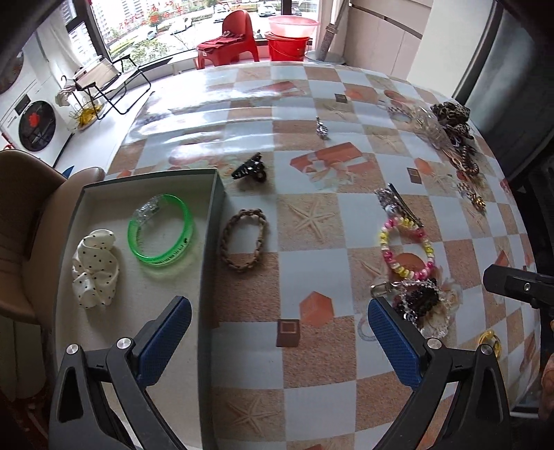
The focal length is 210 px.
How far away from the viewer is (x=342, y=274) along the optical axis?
7.58 inches

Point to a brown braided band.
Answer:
[244, 240]

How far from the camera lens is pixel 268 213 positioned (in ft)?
0.711

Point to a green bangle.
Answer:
(160,229)

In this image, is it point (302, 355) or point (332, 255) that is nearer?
point (302, 355)

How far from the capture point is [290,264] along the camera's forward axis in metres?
0.197

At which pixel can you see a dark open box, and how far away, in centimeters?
(215,222), 19.6 centimeters

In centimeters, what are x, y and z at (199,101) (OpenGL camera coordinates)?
(-13.6, 23.0, -29.4)

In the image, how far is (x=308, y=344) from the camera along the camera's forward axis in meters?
0.169

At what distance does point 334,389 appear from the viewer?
0.152 m

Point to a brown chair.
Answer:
[21, 215]

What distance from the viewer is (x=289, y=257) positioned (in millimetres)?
199

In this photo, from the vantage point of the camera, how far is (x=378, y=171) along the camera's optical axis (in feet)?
0.784

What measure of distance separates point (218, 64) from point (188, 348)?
5.412 feet

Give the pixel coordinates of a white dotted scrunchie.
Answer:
[94,267]

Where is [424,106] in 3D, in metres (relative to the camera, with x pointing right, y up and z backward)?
(0.306, 0.276, -0.310)

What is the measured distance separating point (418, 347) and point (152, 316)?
211mm

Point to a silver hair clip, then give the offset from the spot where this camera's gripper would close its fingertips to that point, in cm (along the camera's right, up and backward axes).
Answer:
[398, 203], offset (13.6, 7.2, -8.4)

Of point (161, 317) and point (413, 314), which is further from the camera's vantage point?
point (413, 314)

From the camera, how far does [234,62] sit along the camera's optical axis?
1397 mm

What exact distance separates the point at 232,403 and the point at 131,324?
0.126m

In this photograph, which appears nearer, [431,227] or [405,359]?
[405,359]

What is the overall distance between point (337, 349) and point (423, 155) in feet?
0.965
